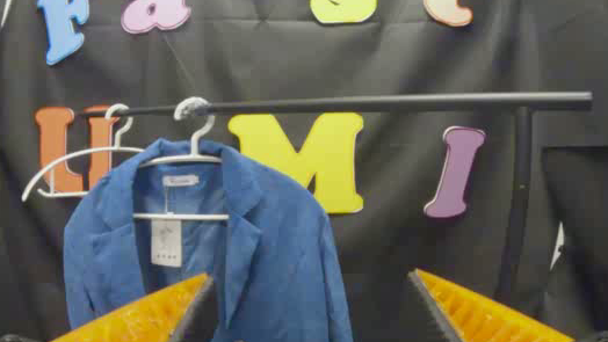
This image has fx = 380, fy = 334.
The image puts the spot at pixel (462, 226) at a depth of 99.5 cm.
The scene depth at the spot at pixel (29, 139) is 93.3 cm.
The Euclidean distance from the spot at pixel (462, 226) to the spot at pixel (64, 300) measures 125.9 cm.
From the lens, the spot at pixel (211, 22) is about 95.0 cm away.
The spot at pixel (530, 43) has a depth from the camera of 96.1 cm.
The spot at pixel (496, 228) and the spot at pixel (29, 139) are 146.2 cm apart.
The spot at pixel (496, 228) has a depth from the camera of 99.9 cm.
